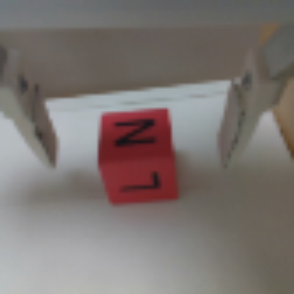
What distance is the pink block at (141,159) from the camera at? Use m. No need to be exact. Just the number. 0.15
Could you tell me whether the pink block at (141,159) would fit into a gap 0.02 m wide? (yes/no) No
